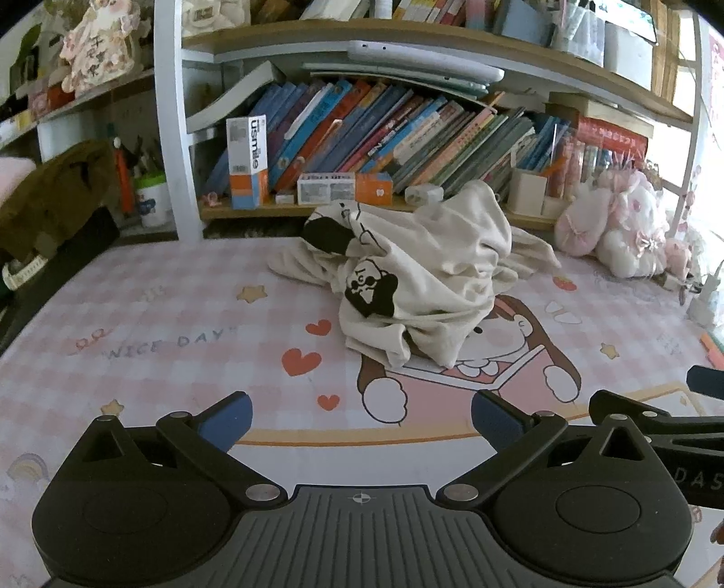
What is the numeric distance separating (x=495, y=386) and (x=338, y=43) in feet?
1.781

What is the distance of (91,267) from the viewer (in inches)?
16.84

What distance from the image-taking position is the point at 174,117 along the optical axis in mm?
375

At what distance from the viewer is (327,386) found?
0.847 ft

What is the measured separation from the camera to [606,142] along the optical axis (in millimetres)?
457

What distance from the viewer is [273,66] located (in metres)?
0.409

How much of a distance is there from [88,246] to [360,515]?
0.633m

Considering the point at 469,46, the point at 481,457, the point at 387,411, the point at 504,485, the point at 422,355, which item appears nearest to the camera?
the point at 504,485

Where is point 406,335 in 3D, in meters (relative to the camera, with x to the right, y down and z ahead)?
(0.038, 0.022, 0.304)

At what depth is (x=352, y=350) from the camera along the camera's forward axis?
11.57 inches

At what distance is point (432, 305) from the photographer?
0.914 feet

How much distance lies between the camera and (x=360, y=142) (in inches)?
19.34

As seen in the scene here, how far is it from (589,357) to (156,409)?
1.320 feet

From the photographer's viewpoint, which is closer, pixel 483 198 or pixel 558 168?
pixel 483 198

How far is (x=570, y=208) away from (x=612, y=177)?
0.104 metres

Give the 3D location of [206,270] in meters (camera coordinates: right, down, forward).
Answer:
(-0.205, -0.053, 0.406)

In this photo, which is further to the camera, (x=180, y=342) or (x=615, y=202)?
(x=615, y=202)

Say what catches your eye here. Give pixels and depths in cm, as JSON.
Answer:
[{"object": "desk", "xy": [135, 316], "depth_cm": 32.3}, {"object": "bookshelf", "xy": [362, 126], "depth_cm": 48.0}, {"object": "cream garment", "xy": [420, 276], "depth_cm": 27.6}]
